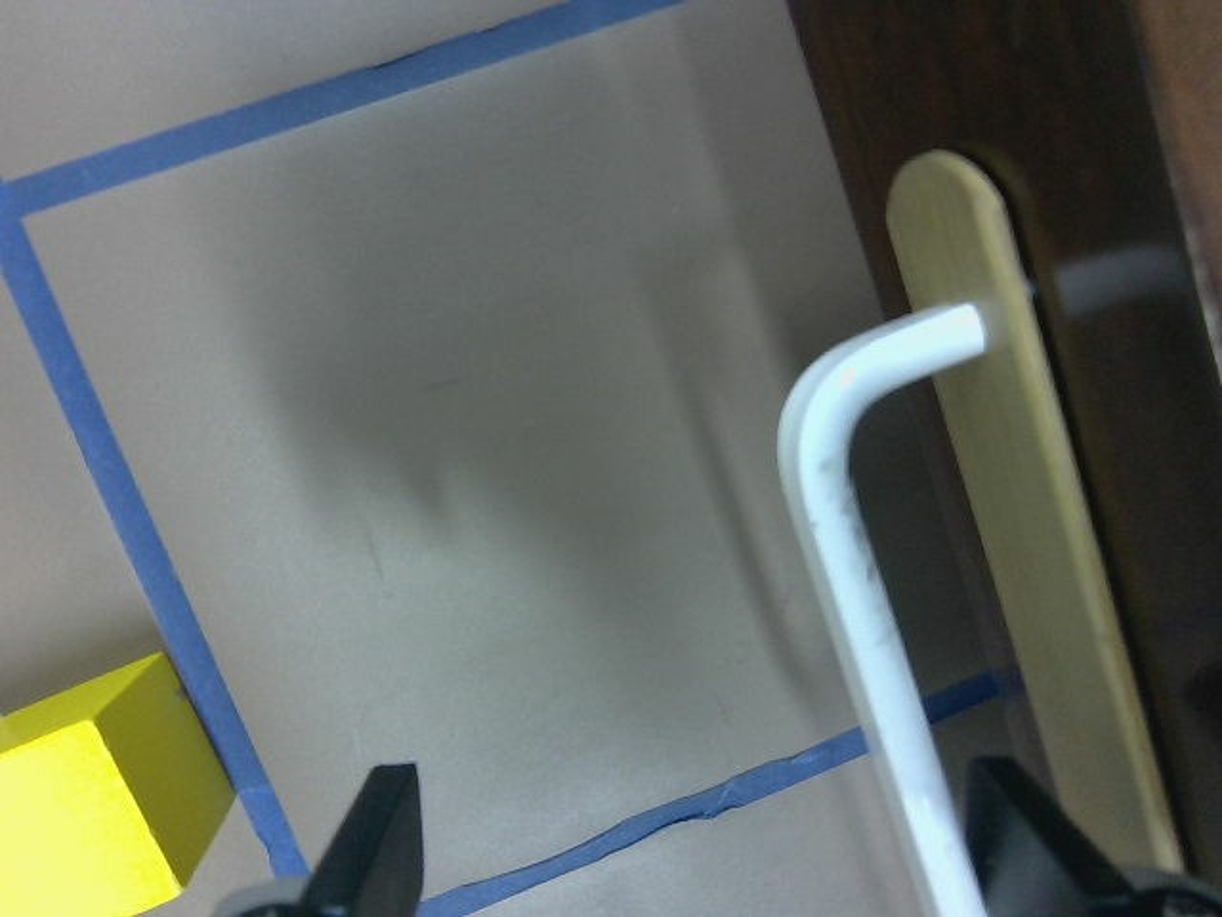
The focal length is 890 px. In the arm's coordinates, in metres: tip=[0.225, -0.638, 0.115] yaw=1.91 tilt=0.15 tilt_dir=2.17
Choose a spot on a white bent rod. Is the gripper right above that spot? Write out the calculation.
White bent rod: at (842, 497)
Where the gripper would land: (603, 618)
Gap right in the picture: about 0.024 m
Gap up in the picture: about 0.052 m
Picture right, in the arm's axes = (cos(yaw), sin(yaw)) = (cos(1.91), sin(1.91)) = (-0.333, 0.943)
Picture up, in the arm's axes = (-sin(yaw), cos(yaw)) = (-0.943, -0.333)
Move = gap right * picture right + gap up * picture up = 0.024 * (-0.333, 0.943) + 0.052 * (-0.943, -0.333) = (-0.057, 0.005) m
New position = tip + move = (0.225, -0.638) + (-0.057, 0.005) = (0.168, -0.633) m
Length of the move = sqrt((-0.057)^2 + 0.005^2) = 0.057 m
Lined up (within 0.02 m)? 0.057 >= 0.02, so no
